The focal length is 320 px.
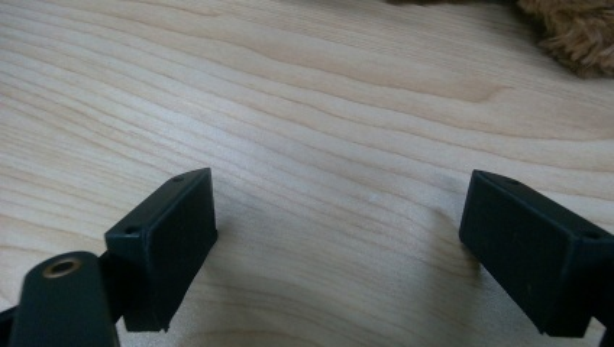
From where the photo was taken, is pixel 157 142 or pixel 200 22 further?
pixel 200 22

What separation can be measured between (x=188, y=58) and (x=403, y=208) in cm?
11.1

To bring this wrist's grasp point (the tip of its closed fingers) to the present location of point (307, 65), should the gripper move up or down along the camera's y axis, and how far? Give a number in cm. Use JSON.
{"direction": "up", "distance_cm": 5.3}

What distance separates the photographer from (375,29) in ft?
0.484

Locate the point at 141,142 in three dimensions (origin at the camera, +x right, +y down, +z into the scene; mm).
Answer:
(-63, -12, 120)

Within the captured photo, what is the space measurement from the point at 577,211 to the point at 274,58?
0.128m

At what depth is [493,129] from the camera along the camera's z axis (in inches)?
4.76

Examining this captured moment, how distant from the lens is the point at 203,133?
0.398ft

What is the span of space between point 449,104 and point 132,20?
15.2 cm

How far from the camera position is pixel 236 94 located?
0.130 meters

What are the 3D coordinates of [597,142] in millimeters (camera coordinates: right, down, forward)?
(109, -12, 117)

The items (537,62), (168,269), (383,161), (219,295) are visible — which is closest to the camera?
(168,269)

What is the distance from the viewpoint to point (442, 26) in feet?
0.485

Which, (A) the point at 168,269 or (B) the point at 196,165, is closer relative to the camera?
(A) the point at 168,269

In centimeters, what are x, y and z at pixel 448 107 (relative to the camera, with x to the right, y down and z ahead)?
(5.7, -2.6, 12.6)

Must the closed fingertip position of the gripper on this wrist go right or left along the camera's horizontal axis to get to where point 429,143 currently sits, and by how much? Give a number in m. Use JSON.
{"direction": "right", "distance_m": 0.037}

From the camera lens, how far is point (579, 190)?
4.28 inches

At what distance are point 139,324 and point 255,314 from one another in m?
0.036

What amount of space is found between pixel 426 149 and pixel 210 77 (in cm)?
9.3

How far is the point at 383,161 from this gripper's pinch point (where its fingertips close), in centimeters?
2.2

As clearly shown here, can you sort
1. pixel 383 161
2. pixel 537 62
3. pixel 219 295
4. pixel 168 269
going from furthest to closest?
pixel 537 62 → pixel 383 161 → pixel 219 295 → pixel 168 269

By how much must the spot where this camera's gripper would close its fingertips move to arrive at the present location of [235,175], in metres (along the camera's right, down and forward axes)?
(-0.034, -0.006, 0.001)

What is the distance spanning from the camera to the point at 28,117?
4.95 inches

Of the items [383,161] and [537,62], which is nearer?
[383,161]

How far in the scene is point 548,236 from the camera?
6.2 cm

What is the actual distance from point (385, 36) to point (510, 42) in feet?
0.185

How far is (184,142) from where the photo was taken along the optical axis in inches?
4.71
